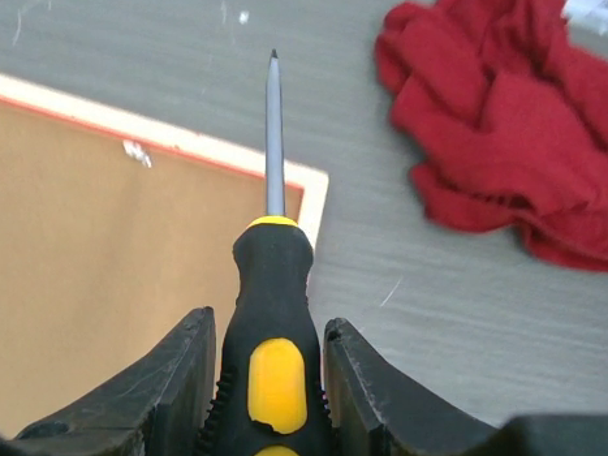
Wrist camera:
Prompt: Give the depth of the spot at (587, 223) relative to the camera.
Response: Around 48 centimeters.

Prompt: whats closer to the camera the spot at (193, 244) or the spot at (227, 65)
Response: The spot at (193, 244).

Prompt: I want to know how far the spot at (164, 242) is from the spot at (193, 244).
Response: Around 2 centimeters.

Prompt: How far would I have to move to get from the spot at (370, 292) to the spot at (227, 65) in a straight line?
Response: Around 21 centimeters.

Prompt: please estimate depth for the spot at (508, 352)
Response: Around 44 centimeters.

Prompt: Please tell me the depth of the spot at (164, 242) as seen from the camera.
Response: Around 39 centimeters.

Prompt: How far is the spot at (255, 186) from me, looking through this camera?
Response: Around 42 centimeters.

